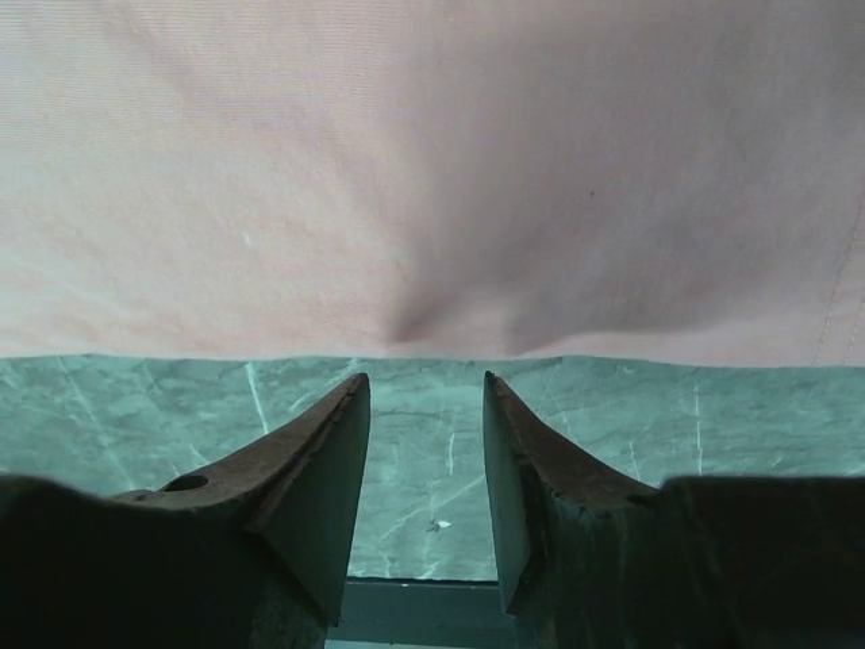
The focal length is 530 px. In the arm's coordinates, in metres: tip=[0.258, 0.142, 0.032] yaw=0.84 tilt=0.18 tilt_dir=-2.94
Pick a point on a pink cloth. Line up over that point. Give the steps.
Pink cloth: at (250, 179)
Where the gripper would land: (436, 335)
Error right in the image ≈ -0.045 m
Error up in the image ≈ 0.051 m
Image right, in the arm's axes = (cos(yaw), sin(yaw)) = (cos(0.84), sin(0.84)) = (0.667, 0.745)
Image up, in the arm's axes = (-sin(yaw), cos(yaw)) = (-0.745, 0.667)
Move = error right * image right + error up * image up = -0.045 * (0.667, 0.745) + 0.051 * (-0.745, 0.667) = (-0.068, 0.000) m
Target = tip + move = (0.258, 0.142) + (-0.068, 0.000) = (0.190, 0.142) m
Distance to move = sqrt((-0.068)^2 + 0.000^2) = 0.068 m
Lined up to begin with (within 0.02 m)? 0.068 >= 0.02, so no
